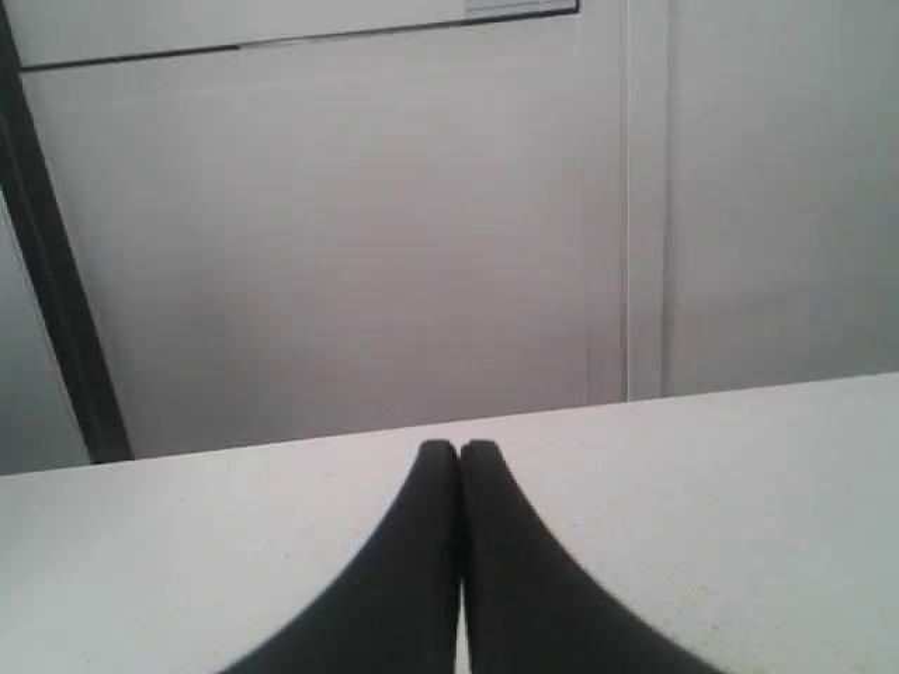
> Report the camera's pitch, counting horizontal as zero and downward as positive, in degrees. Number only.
23
